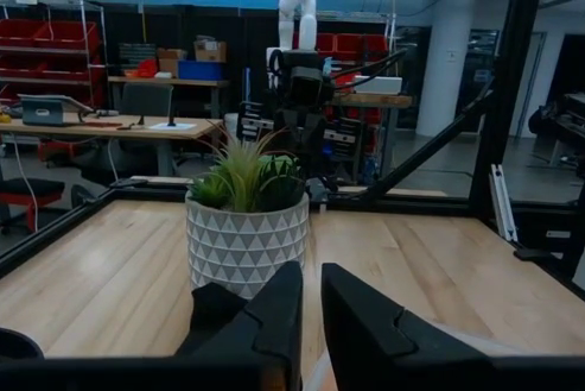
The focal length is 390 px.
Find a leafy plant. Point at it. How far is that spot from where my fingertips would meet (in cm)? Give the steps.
Where the fingertips would meet: at (313, 285), depth ~ 11.0 cm
Leafy plant: at (253, 183), depth ~ 37.5 cm
Ahead = object depth - fingertip depth = 37.5 - 11.0 = 26.5 cm
Right of the fingertips ~ -3.4 cm
Down from the fingertips ~ -5.2 cm
Distance = sqrt(ahead**2 + right**2 + down**2) = sqrt(26.5**2 + (-3.4)**2 + (-5.2)**2) = 27.2 cm
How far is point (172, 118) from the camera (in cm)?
278.7
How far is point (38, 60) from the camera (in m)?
5.295
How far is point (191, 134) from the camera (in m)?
2.303
